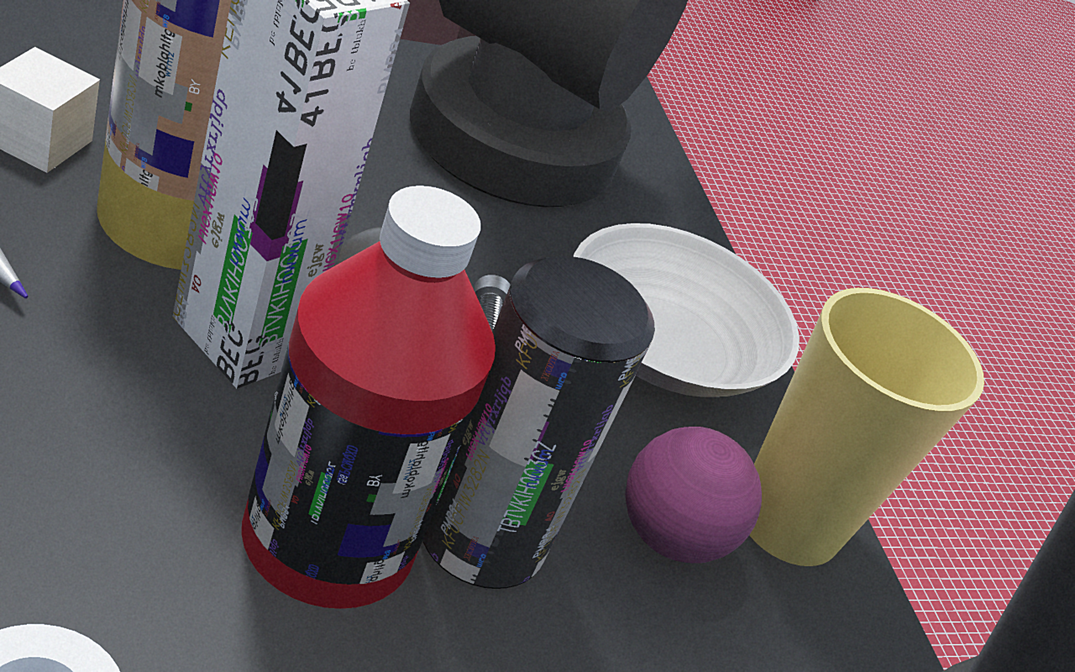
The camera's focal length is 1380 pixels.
Tell me the distance from the viewpoint to the bottle located at (370, 408).
A. 1129 millimetres
B. 710 millimetres
C. 447 millimetres
D. 282 millimetres
C
Need depth of the bowl located at (700, 310) from the camera.
A. 480 millimetres
B. 715 millimetres
B
i need the depth for the cup located at (857, 422)
A. 312 millimetres
B. 544 millimetres
B
If you measured straight from the cup located at (857, 422) to the spot at pixel (649, 438) with a ruler, what would you get?
A. 175 millimetres
B. 122 millimetres
C. 252 millimetres
B
Range to the can located at (538, 417)?
A. 314 millimetres
B. 206 millimetres
C. 479 millimetres
C
